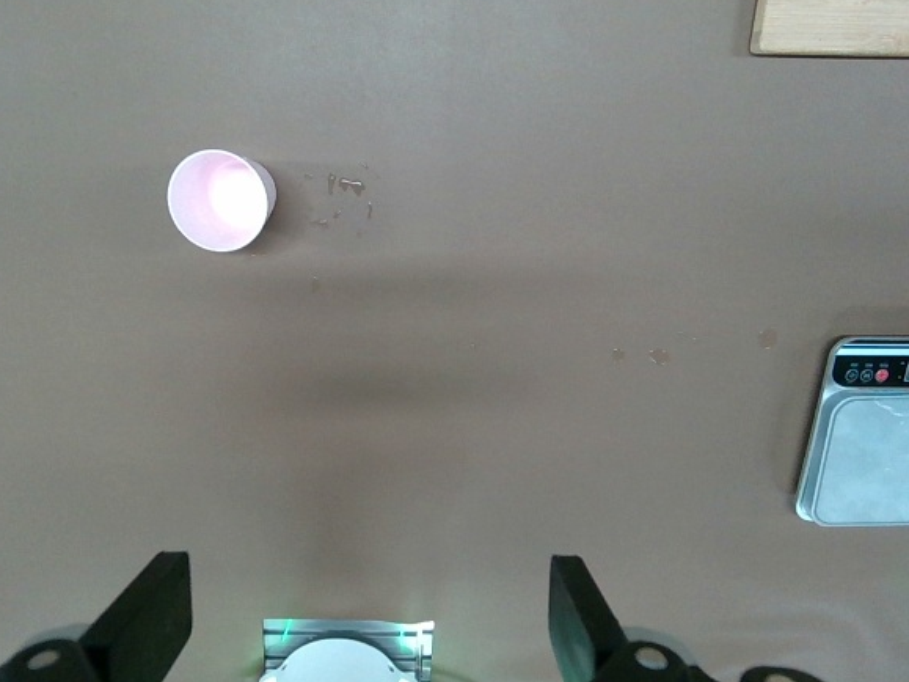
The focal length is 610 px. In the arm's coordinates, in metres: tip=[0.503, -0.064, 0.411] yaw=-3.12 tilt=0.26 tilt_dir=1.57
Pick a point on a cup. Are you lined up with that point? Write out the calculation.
Cup: at (222, 201)
Going straight down, the gripper lands at: (401, 248)
Offset right in the picture: about -0.155 m
Offset up in the picture: about 0.047 m
Picture right, in the arm's axes = (cos(yaw), sin(yaw)) = (cos(-3.12), sin(-3.12)) = (-1.000, -0.022)
Picture up, in the arm's axes = (-sin(yaw), cos(yaw)) = (0.022, -1.000)
Move = offset right * picture right + offset up * picture up = -0.155 * (-1.000, -0.022) + 0.047 * (0.022, -1.000) = (0.156, -0.044) m
Target = tip + move = (0.503, -0.064) + (0.156, -0.044) = (0.659, -0.108) m
Distance to move = sqrt(0.156^2 + (-0.044)^2) = 0.162 m
Lined up (within 0.02 m)? 0.162 >= 0.02, so no
